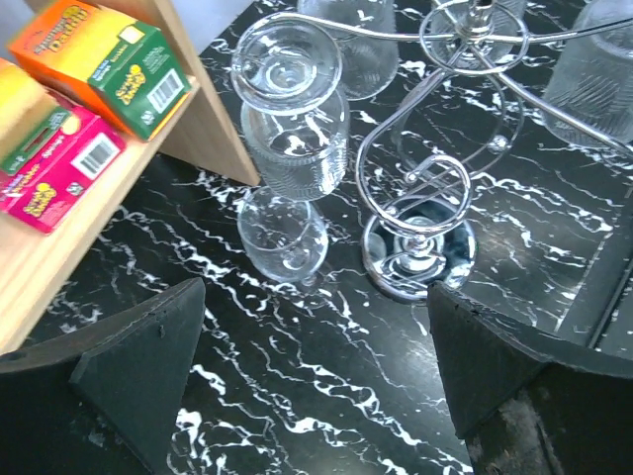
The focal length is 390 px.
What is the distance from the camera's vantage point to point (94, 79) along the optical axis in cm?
29.4

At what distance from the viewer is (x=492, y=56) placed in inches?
8.44

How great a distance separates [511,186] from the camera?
517 mm

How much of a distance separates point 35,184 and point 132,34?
142 mm

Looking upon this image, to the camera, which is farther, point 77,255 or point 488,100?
point 488,100

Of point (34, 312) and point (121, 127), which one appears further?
point (121, 127)

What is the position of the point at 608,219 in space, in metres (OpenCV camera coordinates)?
(0.367, -0.028, 0.481)

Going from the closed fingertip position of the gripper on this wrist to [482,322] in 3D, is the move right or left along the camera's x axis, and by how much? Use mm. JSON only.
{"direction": "right", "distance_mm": 45}

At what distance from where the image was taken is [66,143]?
307mm

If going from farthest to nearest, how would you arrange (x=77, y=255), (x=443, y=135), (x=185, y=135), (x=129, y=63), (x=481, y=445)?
(x=443, y=135) > (x=185, y=135) > (x=77, y=255) > (x=129, y=63) > (x=481, y=445)

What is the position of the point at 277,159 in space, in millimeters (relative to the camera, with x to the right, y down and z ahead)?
(-25, -49, 234)

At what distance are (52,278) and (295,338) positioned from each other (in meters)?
0.27

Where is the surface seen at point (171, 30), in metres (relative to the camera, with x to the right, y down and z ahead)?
(-0.126, -0.182, 0.330)

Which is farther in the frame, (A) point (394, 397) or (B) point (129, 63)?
(A) point (394, 397)

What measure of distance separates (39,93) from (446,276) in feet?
1.44

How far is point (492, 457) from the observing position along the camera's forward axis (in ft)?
0.31

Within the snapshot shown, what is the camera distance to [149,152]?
0.36 meters

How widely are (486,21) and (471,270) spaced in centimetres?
33.0

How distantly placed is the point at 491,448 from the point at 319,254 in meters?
0.27

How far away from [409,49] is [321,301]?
44.4 centimetres

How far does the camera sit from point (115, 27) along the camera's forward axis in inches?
12.40

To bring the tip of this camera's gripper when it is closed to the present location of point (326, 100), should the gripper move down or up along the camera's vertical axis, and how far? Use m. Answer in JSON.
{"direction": "up", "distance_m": 0.093}

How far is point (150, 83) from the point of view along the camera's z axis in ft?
1.07

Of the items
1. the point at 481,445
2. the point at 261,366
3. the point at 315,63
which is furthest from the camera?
the point at 261,366

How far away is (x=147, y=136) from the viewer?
13.60 inches

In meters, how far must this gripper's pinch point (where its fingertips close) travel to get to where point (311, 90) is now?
0.11

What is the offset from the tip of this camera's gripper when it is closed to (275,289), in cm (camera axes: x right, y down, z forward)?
(-5.4, 4.4, 35.8)
